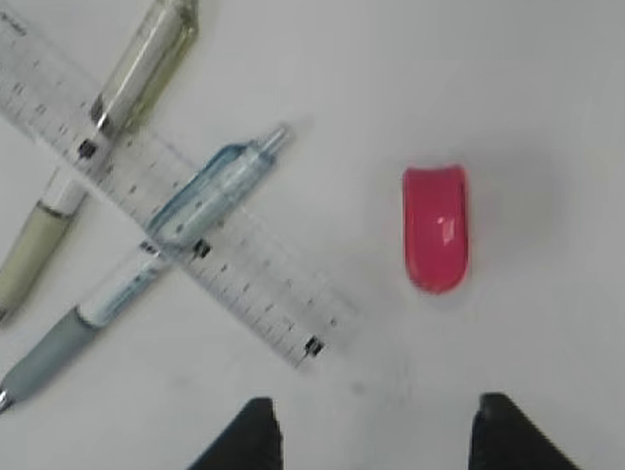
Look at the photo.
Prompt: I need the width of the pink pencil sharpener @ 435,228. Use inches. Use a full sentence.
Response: Edge to edge, the pink pencil sharpener @ 435,228 spans 0.8 in.

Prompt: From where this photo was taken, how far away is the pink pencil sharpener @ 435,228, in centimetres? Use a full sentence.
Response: Along the camera's viewing axis, the pink pencil sharpener @ 435,228 is 19.6 cm out.

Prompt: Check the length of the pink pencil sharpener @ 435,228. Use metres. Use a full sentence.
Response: The longest side of the pink pencil sharpener @ 435,228 is approximately 0.038 m.

